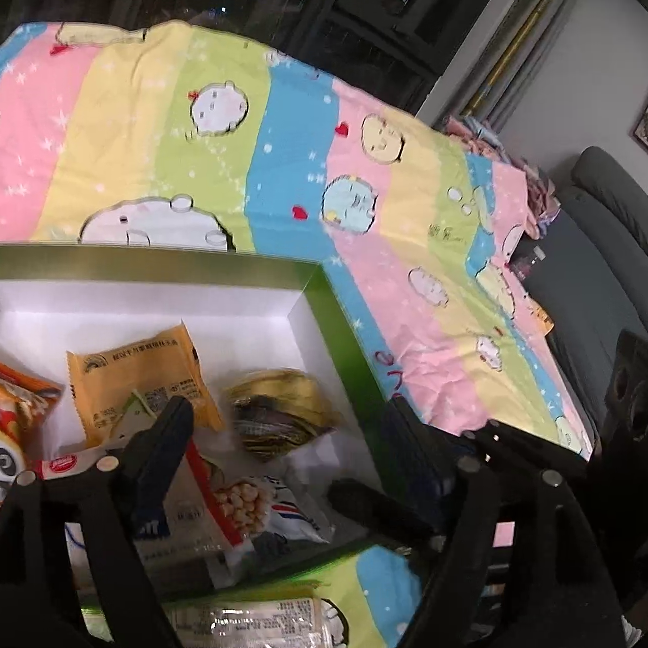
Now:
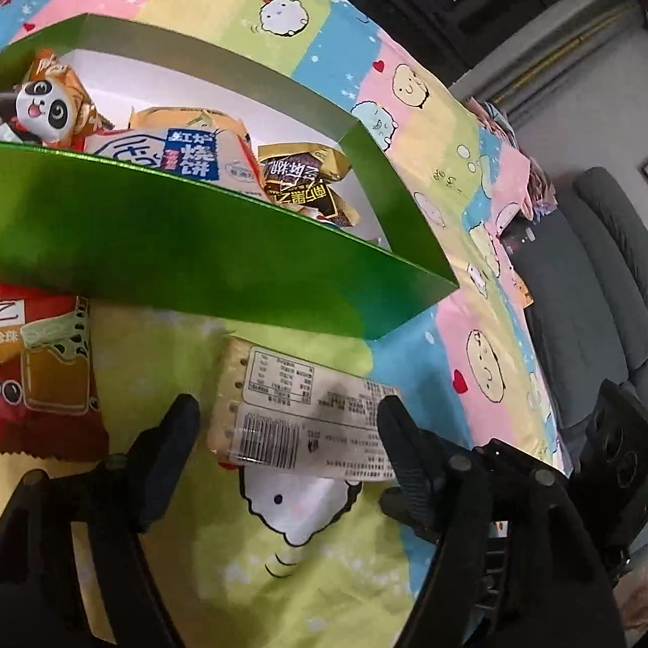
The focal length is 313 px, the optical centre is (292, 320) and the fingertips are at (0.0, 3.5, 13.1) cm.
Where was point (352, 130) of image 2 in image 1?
[315, 281]
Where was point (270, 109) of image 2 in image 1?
[213, 288]
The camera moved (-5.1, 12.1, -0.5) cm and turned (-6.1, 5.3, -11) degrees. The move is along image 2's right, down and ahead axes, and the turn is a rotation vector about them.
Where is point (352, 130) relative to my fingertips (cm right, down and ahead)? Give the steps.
Match in image 1: (315, 281)
Lens distortion: too large to triangulate
Depth ≈ 25.1 cm
Right of the camera ≈ 5.6 cm
Down from the camera ≈ -17.9 cm
From the fingertips = (right, down, depth) - fingertips = (5.6, -17.9, 25.1) - (0.0, 3.5, 13.1) = (5.6, -21.4, 12.0) cm
Would the fingertips close on that exact spot? no
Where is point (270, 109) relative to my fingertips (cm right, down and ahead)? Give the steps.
Match in image 1: (213, 288)
Lens distortion: too large to triangulate
Depth ≈ 22.4 cm
Right of the camera ≈ -1.9 cm
Down from the camera ≈ -18.2 cm
From the fingertips = (right, down, depth) - fingertips = (-1.9, -18.2, 22.4) - (0.0, 3.5, 13.1) = (-1.9, -21.7, 9.3) cm
Would the fingertips close on that exact spot? no
